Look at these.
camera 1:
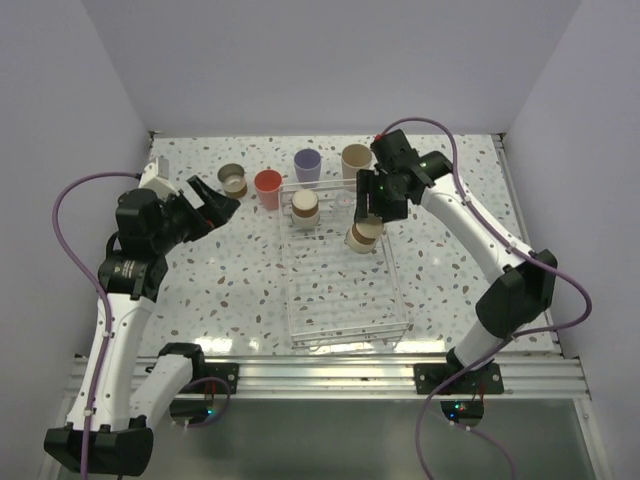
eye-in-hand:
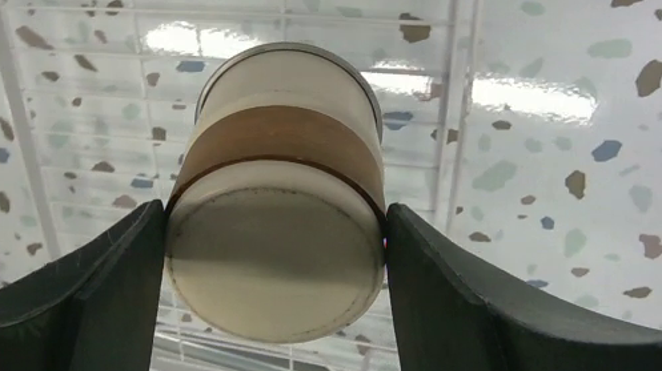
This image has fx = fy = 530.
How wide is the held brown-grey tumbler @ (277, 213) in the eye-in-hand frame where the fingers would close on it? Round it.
Around 6cm, I'd say.

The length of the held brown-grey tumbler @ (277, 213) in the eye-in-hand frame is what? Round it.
Around 11cm, longest side.

